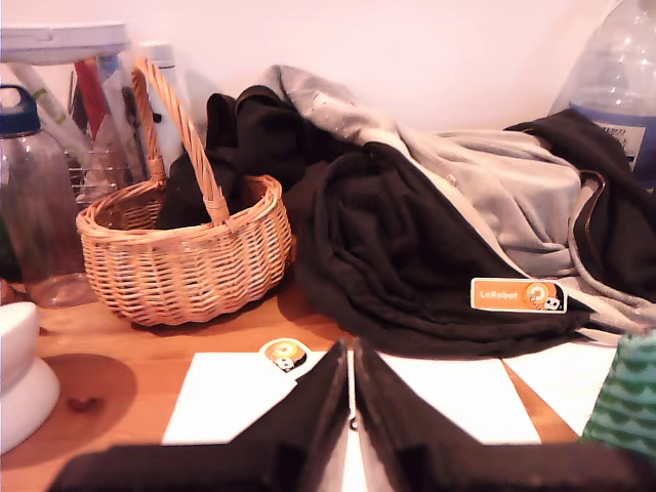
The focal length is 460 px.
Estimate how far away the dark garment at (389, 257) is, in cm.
46.2
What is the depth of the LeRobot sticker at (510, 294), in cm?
48.9
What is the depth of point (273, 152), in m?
0.565
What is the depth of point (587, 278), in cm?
52.6
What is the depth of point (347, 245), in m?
0.489
